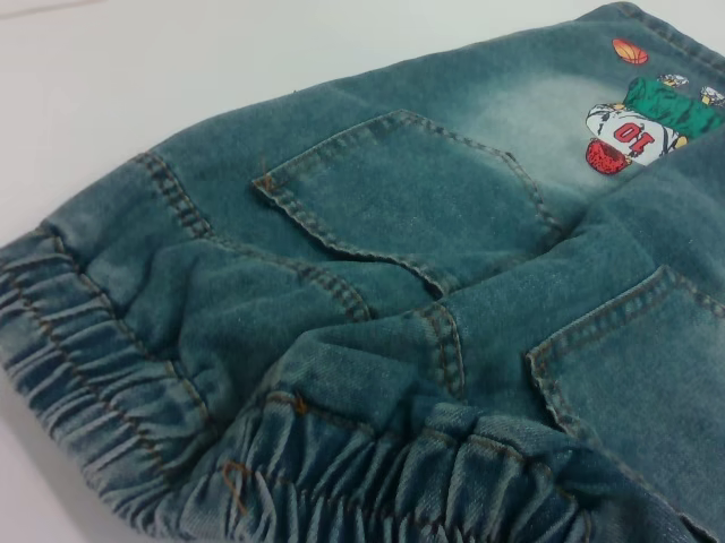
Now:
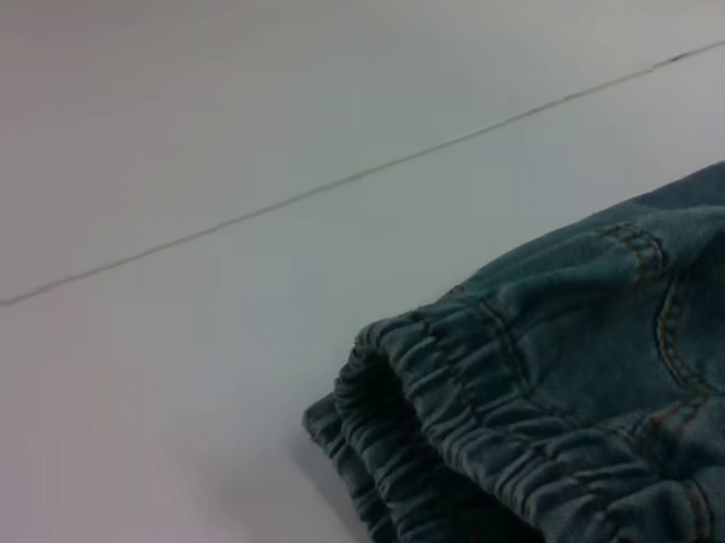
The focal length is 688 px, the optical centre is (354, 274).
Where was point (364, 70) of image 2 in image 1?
out of view
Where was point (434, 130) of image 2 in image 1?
out of view
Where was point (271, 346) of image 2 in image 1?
out of view
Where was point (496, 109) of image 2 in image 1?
out of view
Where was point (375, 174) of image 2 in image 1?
[63, 16]
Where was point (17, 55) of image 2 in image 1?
out of view
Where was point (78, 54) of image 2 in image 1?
out of view
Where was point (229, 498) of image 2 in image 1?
out of view
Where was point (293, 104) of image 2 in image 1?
out of view
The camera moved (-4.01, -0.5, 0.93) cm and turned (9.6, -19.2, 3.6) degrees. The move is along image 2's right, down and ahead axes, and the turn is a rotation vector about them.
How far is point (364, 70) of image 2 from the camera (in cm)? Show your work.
In image 1: out of view, so can't triangulate
Depth ~ 53.1 cm
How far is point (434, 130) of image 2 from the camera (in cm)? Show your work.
In image 1: out of view, so can't triangulate
Depth ~ 44.9 cm
